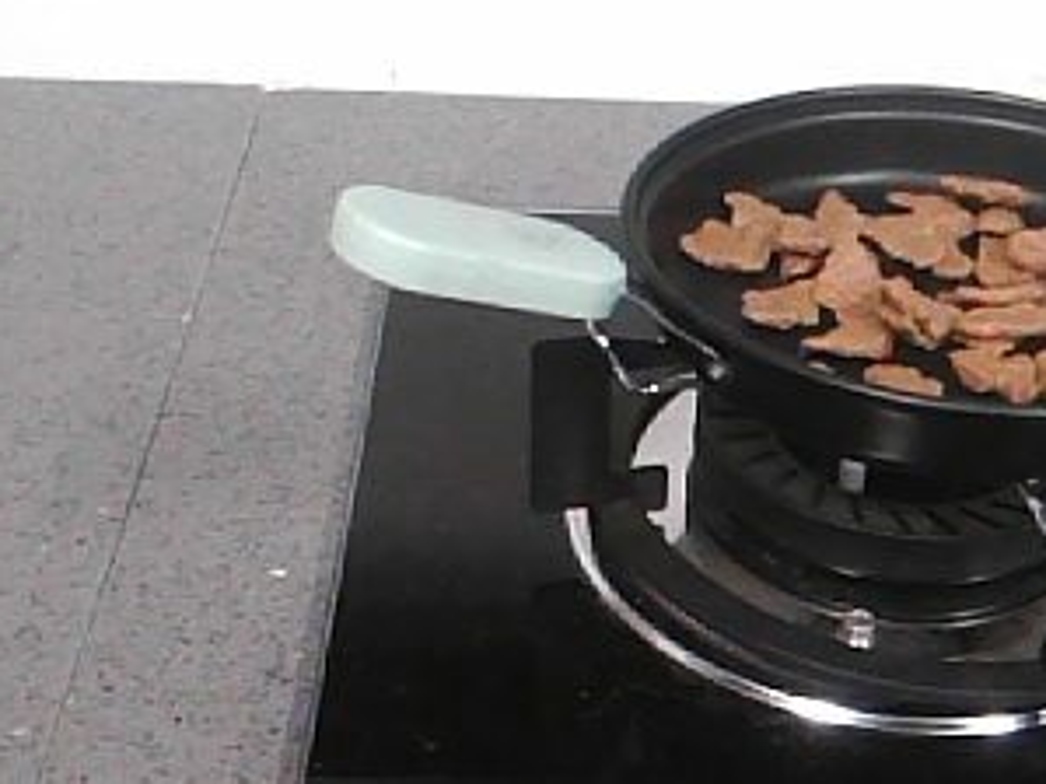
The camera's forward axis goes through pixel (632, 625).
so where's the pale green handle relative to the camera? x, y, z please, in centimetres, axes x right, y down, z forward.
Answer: (-4.0, -7.5, 33.8)
